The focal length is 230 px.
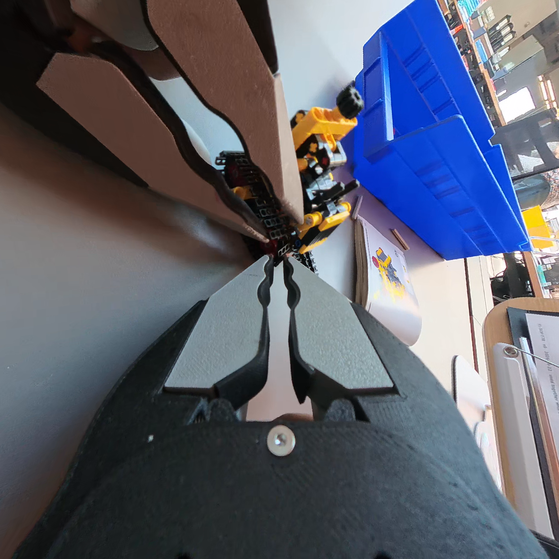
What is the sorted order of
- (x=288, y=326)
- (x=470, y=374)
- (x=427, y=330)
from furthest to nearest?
(x=470, y=374) → (x=427, y=330) → (x=288, y=326)

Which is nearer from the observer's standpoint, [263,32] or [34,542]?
[34,542]

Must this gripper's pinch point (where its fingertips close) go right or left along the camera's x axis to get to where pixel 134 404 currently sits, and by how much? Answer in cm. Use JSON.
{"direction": "left", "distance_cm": 3.7}

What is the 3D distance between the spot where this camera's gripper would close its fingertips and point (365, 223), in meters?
0.139

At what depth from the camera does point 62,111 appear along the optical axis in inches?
3.20

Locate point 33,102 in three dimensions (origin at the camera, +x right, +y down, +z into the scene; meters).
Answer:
(-0.083, -0.059, 0.079)

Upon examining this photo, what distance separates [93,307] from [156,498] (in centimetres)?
8.6

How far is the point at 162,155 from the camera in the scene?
0.093 m

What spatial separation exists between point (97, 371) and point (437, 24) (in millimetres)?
474

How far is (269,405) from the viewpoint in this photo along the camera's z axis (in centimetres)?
14.0

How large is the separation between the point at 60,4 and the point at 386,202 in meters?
0.306

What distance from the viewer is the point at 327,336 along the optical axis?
0.080 meters

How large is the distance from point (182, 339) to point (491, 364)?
1.050 feet

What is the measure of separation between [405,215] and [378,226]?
0.061 meters

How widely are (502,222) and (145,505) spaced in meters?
0.405

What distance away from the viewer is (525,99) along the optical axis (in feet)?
15.171

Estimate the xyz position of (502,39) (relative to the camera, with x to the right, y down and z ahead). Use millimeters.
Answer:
(4535, -4877, 4760)

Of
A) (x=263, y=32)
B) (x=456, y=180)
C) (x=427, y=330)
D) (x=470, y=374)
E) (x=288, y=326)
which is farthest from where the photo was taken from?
(x=470, y=374)

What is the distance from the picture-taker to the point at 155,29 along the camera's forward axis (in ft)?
0.229

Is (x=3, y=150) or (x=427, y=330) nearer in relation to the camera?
(x=3, y=150)

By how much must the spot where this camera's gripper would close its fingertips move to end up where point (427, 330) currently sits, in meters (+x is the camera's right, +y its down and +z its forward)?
(0.190, 0.080, 0.149)

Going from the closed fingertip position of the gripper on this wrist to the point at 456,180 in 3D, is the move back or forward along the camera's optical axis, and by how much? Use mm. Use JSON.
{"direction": "forward", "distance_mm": 92}

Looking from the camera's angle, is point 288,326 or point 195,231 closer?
point 195,231

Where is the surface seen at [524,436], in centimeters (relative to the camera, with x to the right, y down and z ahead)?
(21.3, 13.7, 20.4)

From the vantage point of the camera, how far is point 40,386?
8.5 cm

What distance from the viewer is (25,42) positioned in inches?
2.75

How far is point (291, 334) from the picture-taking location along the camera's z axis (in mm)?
81
